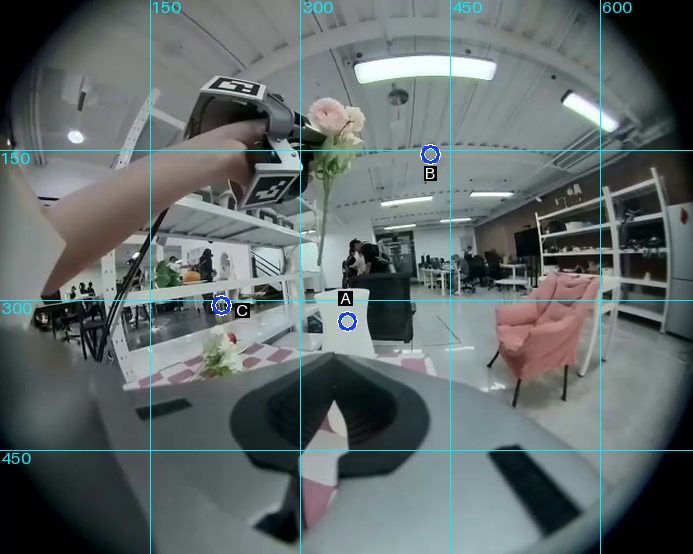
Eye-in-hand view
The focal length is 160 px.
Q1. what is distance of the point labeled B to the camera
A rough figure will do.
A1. 2.1 m

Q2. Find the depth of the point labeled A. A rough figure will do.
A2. 0.2 m

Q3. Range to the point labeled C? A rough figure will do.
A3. 4.0 m

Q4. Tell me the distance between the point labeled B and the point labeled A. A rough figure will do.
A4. 3.2 m

